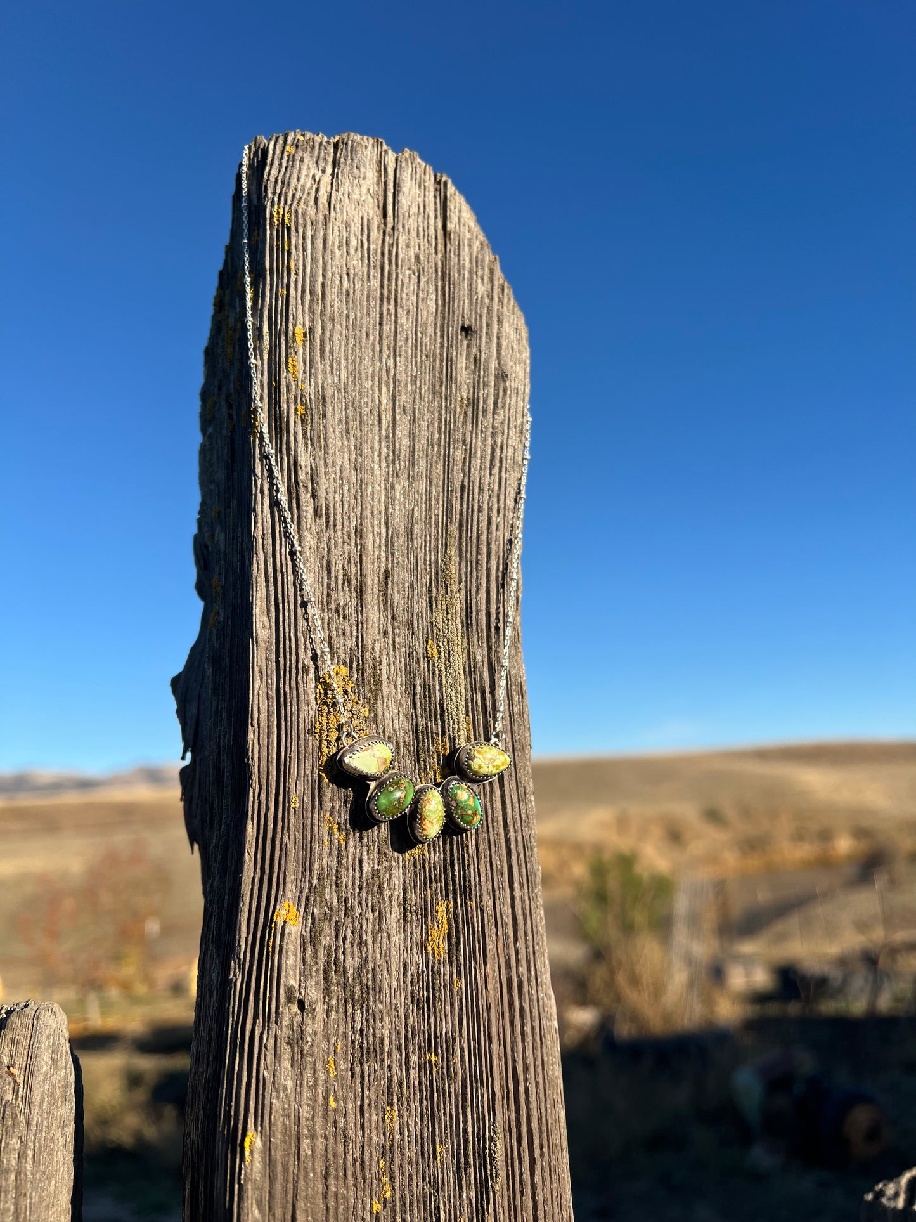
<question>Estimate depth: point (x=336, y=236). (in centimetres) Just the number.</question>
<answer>36.1</answer>
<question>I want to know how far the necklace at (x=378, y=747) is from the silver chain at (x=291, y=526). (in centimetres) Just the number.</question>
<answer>6.9</answer>
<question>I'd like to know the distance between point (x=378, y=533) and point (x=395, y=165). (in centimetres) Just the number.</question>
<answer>11.9</answer>
